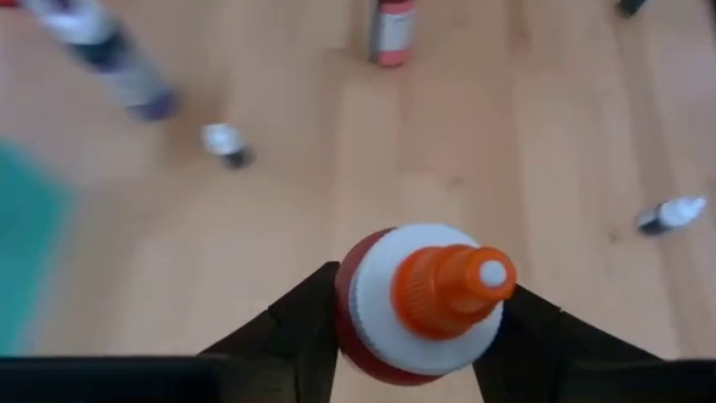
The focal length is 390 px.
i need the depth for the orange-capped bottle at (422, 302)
Roughly 6.3 cm.
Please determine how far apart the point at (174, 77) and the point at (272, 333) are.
Roughly 32.9 cm in a straight line.
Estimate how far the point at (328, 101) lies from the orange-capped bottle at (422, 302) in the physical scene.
approx 27.9 cm
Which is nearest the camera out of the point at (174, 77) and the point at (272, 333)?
It looks like the point at (272, 333) is nearer.
